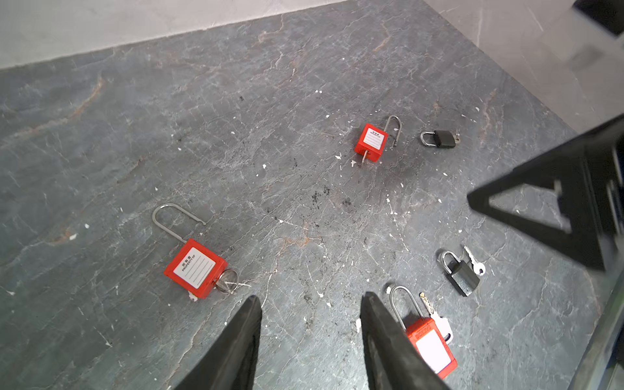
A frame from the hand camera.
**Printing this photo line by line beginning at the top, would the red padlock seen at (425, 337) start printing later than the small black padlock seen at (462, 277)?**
Yes.

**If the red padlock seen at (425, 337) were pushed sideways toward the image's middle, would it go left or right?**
Left.

